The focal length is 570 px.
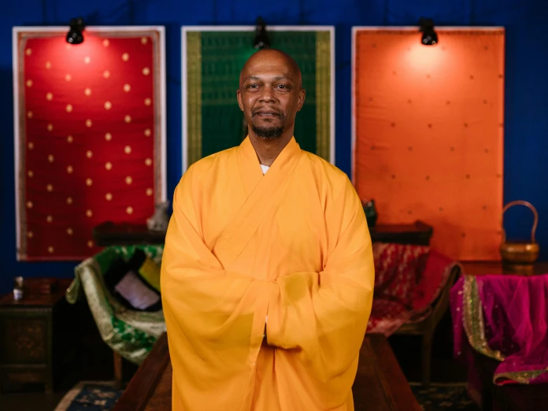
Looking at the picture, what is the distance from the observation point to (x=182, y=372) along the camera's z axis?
196 centimetres

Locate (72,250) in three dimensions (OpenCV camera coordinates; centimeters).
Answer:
(-185, 42, 525)

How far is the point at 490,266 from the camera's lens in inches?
175

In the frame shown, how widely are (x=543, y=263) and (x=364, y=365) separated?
2.25 m

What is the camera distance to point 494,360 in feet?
11.2

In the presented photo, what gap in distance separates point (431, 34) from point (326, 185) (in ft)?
10.5

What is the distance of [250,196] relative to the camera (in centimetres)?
192

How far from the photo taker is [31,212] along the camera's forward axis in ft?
17.1

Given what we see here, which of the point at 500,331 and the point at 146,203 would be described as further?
the point at 146,203

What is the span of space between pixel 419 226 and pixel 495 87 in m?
1.43

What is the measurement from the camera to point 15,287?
4.03 m

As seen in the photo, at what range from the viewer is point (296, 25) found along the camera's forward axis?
5.10 meters

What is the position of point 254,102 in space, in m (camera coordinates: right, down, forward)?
(-0.06, -0.34, 1.91)

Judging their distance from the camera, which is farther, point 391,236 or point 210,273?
point 391,236

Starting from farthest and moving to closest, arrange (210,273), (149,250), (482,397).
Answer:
(149,250) → (482,397) → (210,273)

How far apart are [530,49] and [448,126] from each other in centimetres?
101

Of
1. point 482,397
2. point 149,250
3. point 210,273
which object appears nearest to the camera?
point 210,273

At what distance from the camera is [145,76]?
5.11m

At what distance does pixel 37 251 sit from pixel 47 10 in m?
2.18

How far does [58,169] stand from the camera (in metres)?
5.17

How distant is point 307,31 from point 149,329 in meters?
2.89

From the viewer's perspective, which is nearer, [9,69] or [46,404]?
[46,404]

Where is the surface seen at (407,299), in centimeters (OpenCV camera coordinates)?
(104, 73, 450)
